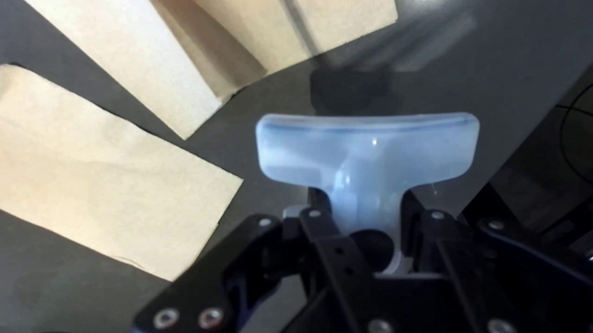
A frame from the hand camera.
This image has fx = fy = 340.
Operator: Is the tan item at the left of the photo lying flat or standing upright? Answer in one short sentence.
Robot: It is lying flat.
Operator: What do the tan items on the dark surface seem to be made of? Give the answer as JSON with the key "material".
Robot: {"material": "paper"}
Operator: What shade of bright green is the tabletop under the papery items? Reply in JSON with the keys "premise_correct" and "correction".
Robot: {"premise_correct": false, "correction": "The tabletop is dark grey, not bright green."}
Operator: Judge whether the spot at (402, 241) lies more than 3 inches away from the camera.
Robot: Yes
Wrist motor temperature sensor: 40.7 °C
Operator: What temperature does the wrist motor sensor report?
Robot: 40.7 °C
